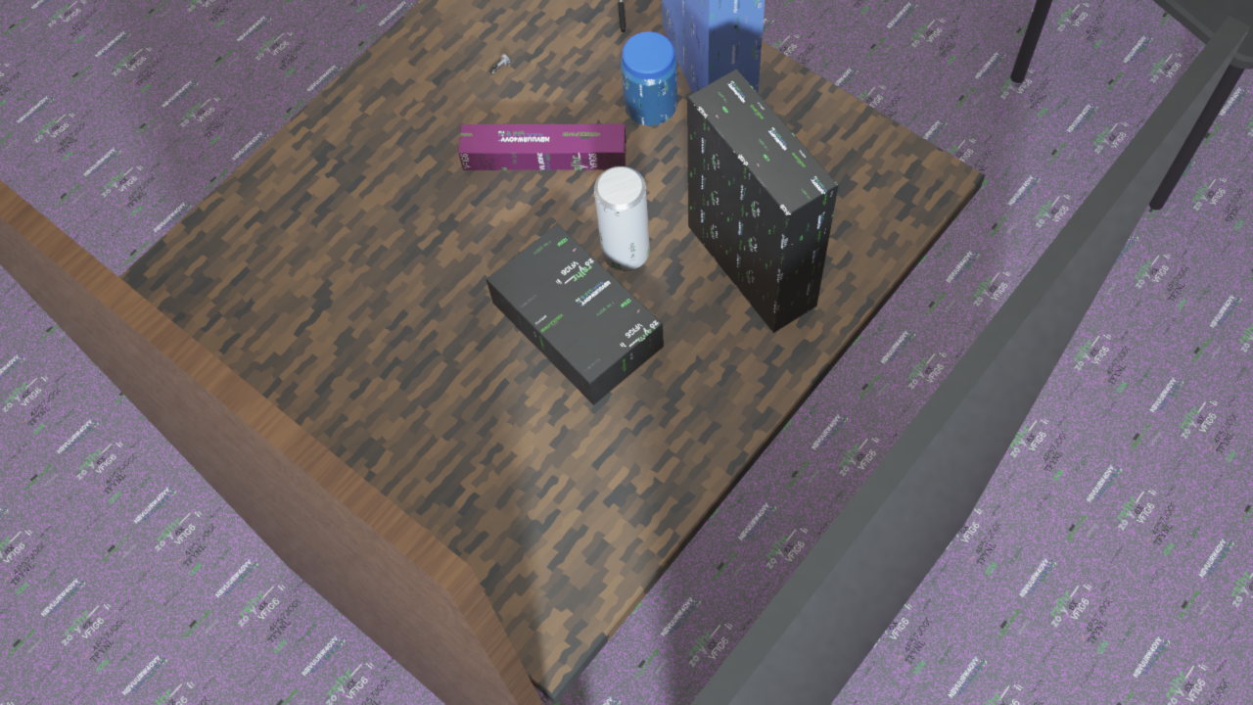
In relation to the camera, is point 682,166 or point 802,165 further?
point 682,166

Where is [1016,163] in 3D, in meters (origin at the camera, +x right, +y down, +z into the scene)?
(0.764, -0.371, 2.598)

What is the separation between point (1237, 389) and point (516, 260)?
155.2 cm

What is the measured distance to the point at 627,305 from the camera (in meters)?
1.38

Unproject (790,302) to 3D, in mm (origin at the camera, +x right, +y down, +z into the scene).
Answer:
(170, -52, 1378)

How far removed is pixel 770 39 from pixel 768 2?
9.8cm

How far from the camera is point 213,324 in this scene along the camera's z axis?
1.46 metres

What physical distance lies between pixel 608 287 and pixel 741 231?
155 mm

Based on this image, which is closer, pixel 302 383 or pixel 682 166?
pixel 302 383

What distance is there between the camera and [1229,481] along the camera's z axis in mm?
2297

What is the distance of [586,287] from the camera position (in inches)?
54.86

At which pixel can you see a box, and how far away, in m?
(542, 147), 1.497 m

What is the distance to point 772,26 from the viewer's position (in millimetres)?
2771

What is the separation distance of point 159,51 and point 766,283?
6.360ft

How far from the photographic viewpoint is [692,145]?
1.33m

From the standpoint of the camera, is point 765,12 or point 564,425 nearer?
point 564,425

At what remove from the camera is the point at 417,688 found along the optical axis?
7.237ft

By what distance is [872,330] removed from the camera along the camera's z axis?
245.4cm
